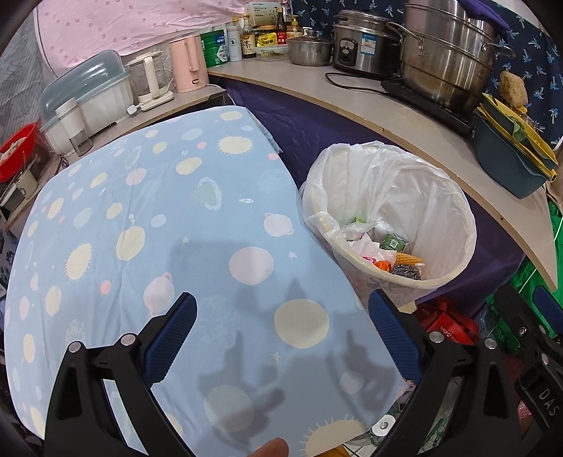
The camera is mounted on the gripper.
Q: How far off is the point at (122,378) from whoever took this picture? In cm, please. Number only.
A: 4.3
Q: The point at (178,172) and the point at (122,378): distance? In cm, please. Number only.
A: 33.8
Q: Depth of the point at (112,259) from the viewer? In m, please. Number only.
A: 0.229
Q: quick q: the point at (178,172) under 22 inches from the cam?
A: Yes
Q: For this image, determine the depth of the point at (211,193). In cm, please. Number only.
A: 29.8
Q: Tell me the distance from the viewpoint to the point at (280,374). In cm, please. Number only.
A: 16.8
